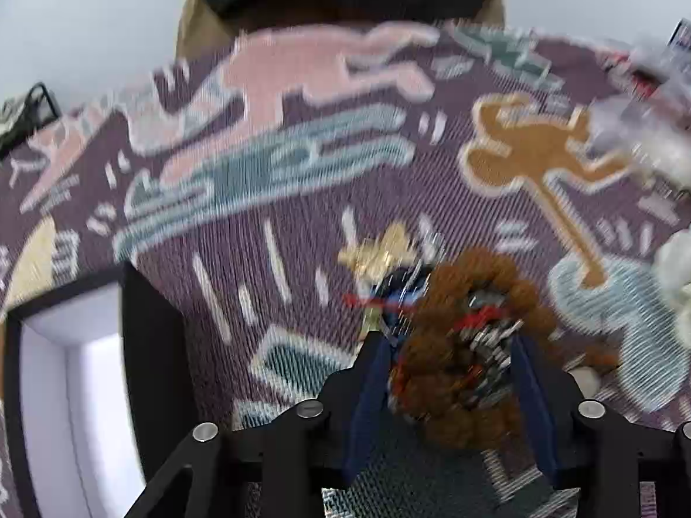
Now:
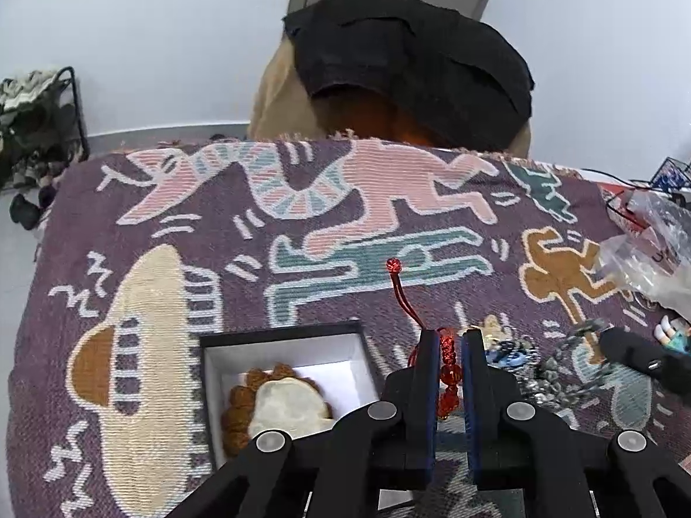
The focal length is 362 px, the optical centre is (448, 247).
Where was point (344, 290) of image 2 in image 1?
[192, 220]
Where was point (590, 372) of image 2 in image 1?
[583, 303]
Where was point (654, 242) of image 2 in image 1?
[674, 104]
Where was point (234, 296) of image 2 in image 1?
[87, 255]
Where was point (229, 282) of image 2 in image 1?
[85, 240]
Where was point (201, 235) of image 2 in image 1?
[76, 198]
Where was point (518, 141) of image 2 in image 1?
[487, 14]
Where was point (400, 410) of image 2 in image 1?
on the gripper
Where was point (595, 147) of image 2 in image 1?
[599, 28]
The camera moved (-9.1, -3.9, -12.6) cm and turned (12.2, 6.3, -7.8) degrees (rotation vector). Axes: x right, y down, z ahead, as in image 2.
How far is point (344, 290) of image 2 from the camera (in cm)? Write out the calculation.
In image 1: (192, 220)
Lens distortion: too large to triangulate
Depth by eye ≈ 29.4 cm
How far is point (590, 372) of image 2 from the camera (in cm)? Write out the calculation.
In image 1: (583, 303)
Lens distortion: too large to triangulate
Depth by eye ≈ 32.2 cm
